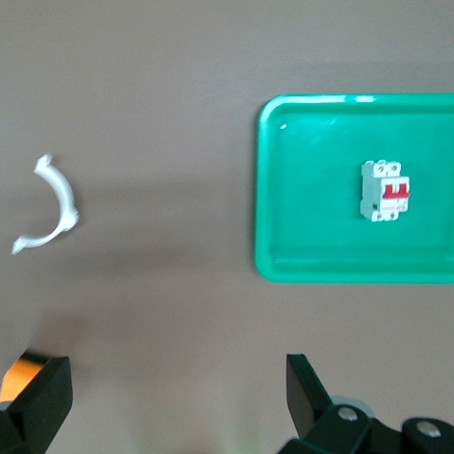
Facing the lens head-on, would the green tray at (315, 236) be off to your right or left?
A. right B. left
B

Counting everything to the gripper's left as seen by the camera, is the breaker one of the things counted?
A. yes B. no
B

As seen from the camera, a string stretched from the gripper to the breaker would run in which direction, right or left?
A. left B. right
B

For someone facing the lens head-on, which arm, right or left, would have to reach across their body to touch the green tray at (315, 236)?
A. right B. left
A

